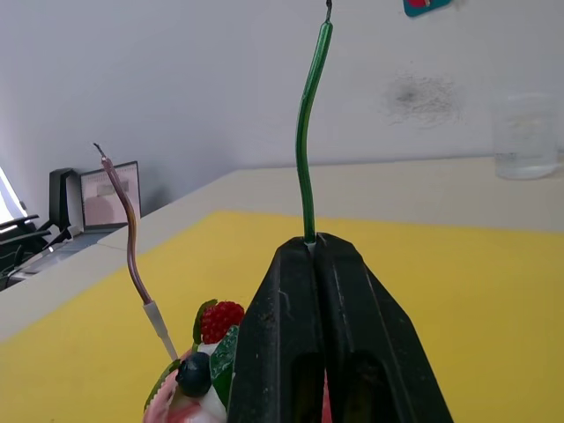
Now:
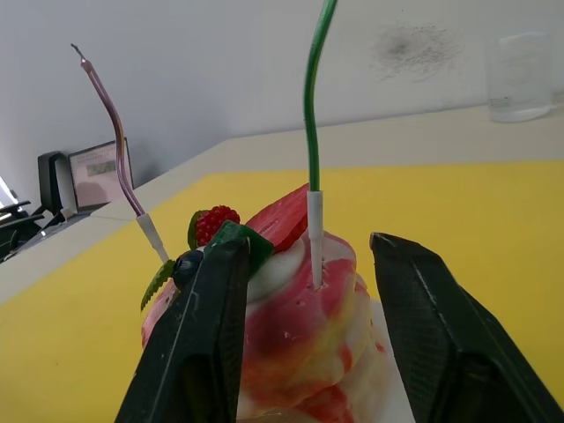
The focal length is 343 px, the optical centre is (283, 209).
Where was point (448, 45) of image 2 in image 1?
[456, 97]
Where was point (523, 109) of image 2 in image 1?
[527, 167]
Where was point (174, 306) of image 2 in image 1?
on the gripper
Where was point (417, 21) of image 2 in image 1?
[425, 72]
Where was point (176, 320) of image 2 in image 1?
on the gripper
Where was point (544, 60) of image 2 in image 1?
[548, 121]
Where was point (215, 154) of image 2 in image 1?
[223, 186]
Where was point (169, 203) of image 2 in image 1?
[176, 240]
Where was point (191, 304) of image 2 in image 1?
on the gripper
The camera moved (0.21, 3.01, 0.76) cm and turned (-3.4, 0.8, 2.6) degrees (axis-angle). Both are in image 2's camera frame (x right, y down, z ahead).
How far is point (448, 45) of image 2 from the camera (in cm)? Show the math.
Match in image 1: (456, 97)
Lens distortion: small
Without the rotation = (456, 97) rotated by (3.4, -0.8, -2.6) degrees = (448, 67)
Shift in y = 67 − 45 = 22 px
Pixels from centre = 67 − 209 = -142 px
Depth = (focal length × move down − pixels from centre × move ahead) / shift = (343 × 3.01 − (-142) × 0.76) / 22 = (1032.43 − (-107.92)) / 22 = 1140.35 / 22 = 51.8 cm
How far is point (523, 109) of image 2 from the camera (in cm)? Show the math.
Match in image 1: (527, 167)
Lens distortion: small
Without the rotation = (527, 167) rotated by (3.4, -0.8, -2.6) degrees = (520, 136)
Shift in y = 136 − 109 = 27 px
Pixels from centre = 136 − 209 = -73 px
Depth = (focal length × move down − pixels from centre × move ahead) / shift = (343 × 3.01 − (-73) × 0.76) / 27 = (1032.43 − (-55.48)) / 27 = 1087.91 / 27 = 40.3 cm
